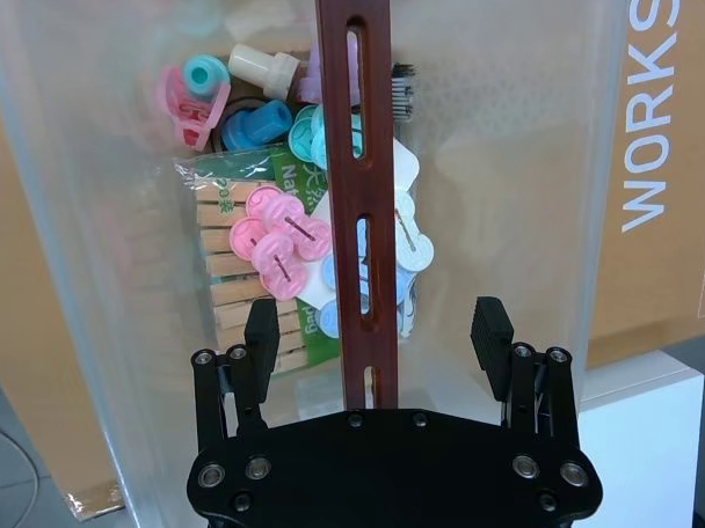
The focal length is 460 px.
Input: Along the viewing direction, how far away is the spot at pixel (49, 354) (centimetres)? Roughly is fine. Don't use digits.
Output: thirty-one centimetres
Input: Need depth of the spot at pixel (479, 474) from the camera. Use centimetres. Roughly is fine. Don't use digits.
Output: eleven centimetres
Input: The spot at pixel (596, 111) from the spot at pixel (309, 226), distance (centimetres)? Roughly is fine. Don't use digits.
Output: twenty-four centimetres
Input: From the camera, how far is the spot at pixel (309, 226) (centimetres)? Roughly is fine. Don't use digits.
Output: twenty-six centimetres
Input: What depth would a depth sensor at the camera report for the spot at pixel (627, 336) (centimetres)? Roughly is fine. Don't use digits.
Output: forty-one centimetres
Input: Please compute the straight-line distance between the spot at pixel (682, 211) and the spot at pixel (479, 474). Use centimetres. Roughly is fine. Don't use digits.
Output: thirty-eight centimetres
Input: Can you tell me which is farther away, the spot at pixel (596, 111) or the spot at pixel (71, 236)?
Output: the spot at pixel (596, 111)
